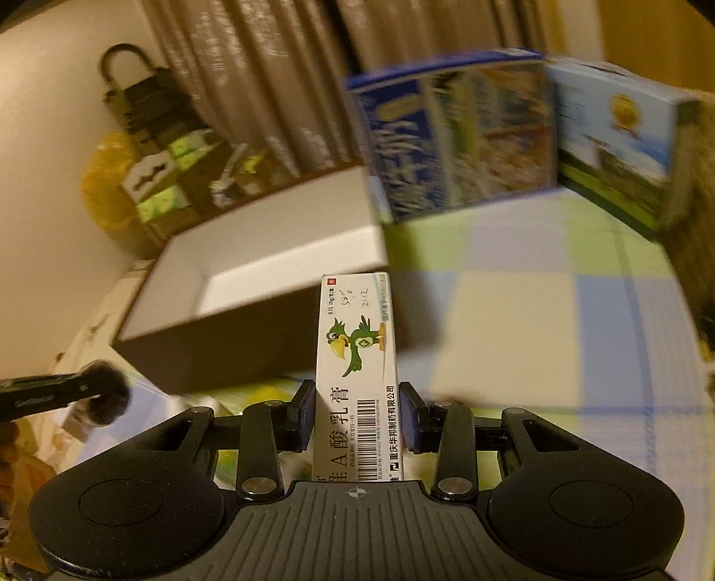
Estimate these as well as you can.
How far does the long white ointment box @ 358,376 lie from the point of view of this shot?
0.132 m, roughly.
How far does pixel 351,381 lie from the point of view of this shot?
0.131 m, roughly.
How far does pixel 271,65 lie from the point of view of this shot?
1.286 m, roughly.
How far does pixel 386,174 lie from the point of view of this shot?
0.447 m, roughly.
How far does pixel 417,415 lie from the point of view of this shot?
0.100 m, roughly.
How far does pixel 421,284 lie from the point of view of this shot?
0.407 m, roughly.
